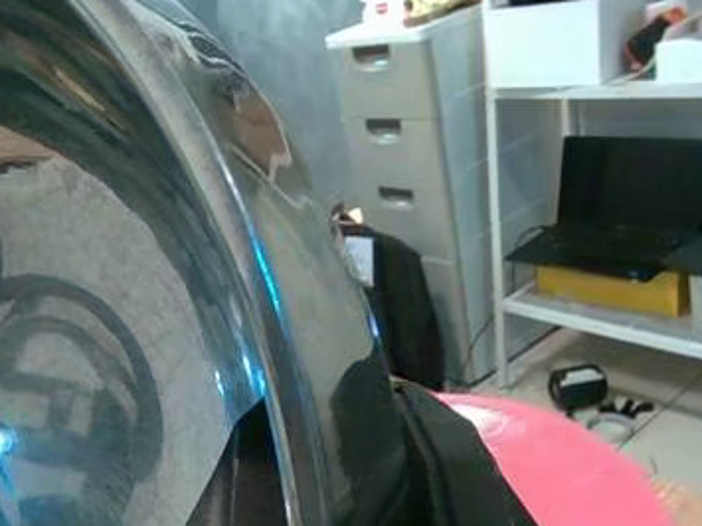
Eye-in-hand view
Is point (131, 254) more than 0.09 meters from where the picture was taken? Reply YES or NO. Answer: YES
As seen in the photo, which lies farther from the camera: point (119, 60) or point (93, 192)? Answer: The farther one is point (93, 192).
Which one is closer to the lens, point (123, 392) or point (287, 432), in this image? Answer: Point (287, 432) is closer.
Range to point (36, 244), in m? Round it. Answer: 0.12 meters or so.
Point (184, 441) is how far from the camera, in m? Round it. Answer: Roughly 0.11 meters from the viewpoint.
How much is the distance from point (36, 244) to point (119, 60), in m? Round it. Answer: ~0.07 meters
